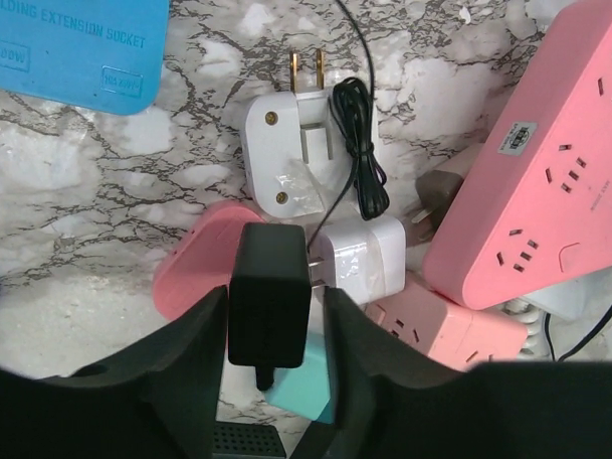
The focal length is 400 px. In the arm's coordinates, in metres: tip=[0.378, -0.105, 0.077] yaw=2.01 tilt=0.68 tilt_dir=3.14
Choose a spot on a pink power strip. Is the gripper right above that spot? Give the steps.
Pink power strip: pixel (200, 264)
Where the gripper would land: (278, 296)
Offset right in the picture ≈ -0.024 m
Offset up in the picture ≈ 0.000 m
Picture right, in the arm's axes = (cos(yaw), sin(yaw)) = (cos(2.01), sin(2.01)) = (-0.425, 0.905)
Picture up, in the arm's axes = (-sin(yaw), cos(yaw)) = (-0.905, -0.425)
Move = offset right × picture right + offset up × picture up = -0.024 × (-0.425, 0.905) + 0.000 × (-0.905, -0.425) = (0.010, -0.022) m
Target = tip + move = (0.378, -0.105) + (0.010, -0.022) = (0.388, -0.127) m
Length of the move = √(0.010² + (-0.022)²) = 0.024 m
Lined up (within 0.02 m)? 0.024 ≥ 0.02, so no
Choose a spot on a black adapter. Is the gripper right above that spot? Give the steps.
Black adapter: pixel (269, 289)
Where the gripper would land: (278, 296)
Offset right in the picture ≈ -0.008 m
Offset up in the picture ≈ 0.009 m
Picture right, in the arm's axes = (cos(yaw), sin(yaw)) = (cos(2.01), sin(2.01)) = (-0.425, 0.905)
Picture up, in the arm's axes = (-sin(yaw), cos(yaw)) = (-0.905, -0.425)
Move = offset right × picture right + offset up × picture up = -0.008 × (-0.425, 0.905) + 0.009 × (-0.905, -0.425) = (-0.005, -0.011) m
Target = tip + move = (0.378, -0.105) + (-0.005, -0.011) = (0.373, -0.116) m
Length of the move = √((-0.005)² + (-0.011)²) = 0.012 m
Lined up (within 0.02 m)? 0.012 < 0.02, so yes
